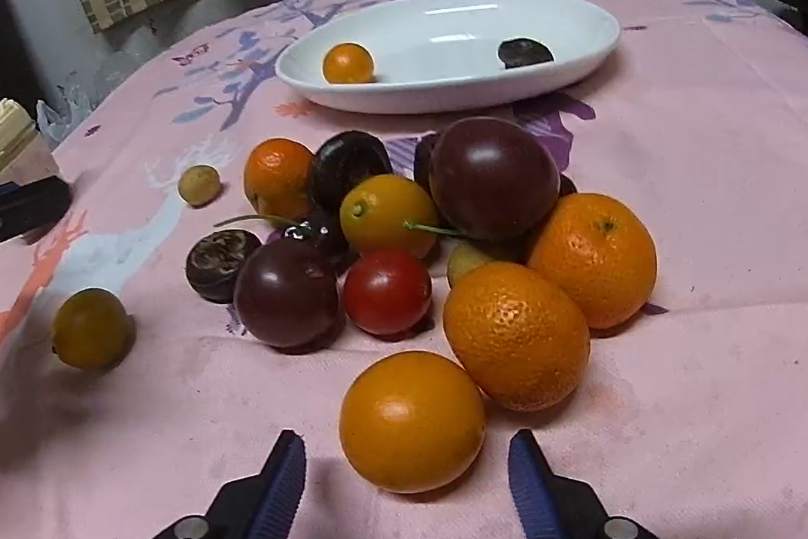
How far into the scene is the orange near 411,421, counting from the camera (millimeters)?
108 millimeters
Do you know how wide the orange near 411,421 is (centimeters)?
4 centimeters
